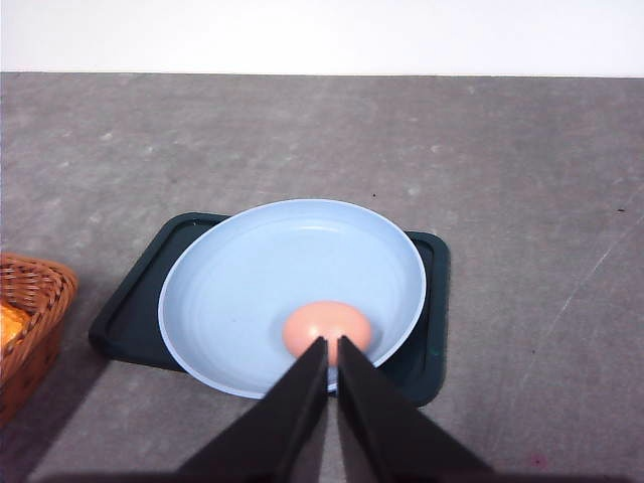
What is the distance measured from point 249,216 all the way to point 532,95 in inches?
16.64

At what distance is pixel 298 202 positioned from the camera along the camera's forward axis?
41.5 centimetres

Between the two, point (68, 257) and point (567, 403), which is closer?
point (567, 403)

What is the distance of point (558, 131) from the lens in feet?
1.738

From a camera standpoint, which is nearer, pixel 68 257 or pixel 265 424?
pixel 265 424

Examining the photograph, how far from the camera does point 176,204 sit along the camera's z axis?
479mm

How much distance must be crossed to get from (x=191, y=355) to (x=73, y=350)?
10.8 centimetres

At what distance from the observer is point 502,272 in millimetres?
377

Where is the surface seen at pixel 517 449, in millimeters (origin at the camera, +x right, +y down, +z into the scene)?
(111, 124, 272)

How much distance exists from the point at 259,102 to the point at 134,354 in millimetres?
421

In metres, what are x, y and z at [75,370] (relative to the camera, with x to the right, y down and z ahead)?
(-0.186, 0.095, 0.335)

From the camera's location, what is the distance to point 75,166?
551mm

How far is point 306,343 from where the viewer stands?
29.0 cm

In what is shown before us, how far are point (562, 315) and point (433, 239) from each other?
116 millimetres

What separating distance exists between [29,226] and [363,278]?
352 millimetres

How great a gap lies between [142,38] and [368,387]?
2.558 ft

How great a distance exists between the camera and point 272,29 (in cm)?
67.0

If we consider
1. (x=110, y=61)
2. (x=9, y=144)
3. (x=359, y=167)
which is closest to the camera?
(x=359, y=167)

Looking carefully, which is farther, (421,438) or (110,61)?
(110,61)

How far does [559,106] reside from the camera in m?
0.572

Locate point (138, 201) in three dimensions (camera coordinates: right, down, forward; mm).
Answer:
(-205, -41, 487)

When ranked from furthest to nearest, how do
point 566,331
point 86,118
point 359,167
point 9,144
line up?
point 86,118 > point 9,144 > point 359,167 > point 566,331

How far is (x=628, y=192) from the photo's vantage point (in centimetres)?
43.9
